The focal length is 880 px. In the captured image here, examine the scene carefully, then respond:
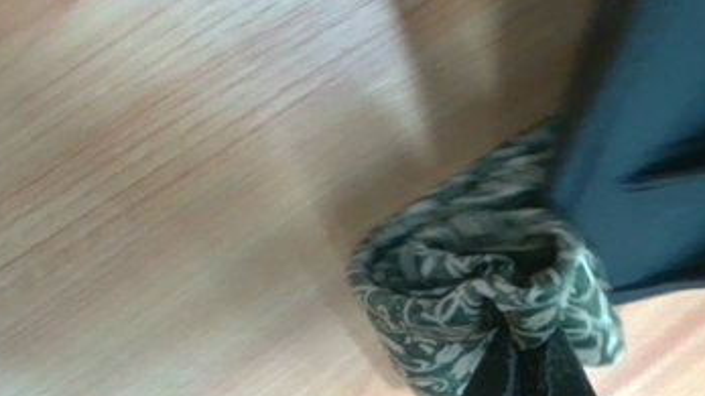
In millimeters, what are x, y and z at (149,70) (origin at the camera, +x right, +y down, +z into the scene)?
(-27, -17, 129)

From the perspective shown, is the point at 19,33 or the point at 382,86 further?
the point at 382,86

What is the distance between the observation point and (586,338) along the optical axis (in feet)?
0.463

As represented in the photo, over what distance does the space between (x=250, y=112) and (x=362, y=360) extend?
54 millimetres

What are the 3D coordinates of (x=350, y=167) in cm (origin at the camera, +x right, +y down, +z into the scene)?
(0.0, -0.5, 14.7)

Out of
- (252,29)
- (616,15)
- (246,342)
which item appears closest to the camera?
(616,15)

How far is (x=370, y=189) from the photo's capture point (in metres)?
0.151

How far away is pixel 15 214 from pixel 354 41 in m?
0.053

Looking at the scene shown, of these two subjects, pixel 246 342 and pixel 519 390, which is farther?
pixel 246 342

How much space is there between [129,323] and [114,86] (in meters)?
0.038

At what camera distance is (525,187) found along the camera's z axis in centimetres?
14.8

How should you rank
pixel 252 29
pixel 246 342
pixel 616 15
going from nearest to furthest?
pixel 616 15
pixel 252 29
pixel 246 342

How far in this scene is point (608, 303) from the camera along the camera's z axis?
143 millimetres

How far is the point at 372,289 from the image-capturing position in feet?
0.491

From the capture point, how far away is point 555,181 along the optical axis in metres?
0.131

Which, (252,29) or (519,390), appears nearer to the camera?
(519,390)

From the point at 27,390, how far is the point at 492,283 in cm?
7.1

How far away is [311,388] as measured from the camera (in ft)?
0.534

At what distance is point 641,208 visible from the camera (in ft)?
0.429

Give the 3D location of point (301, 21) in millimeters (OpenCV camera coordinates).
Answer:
(-7, -26, 134)

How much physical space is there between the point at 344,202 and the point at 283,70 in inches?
1.00

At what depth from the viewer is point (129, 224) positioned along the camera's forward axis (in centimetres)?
13.7
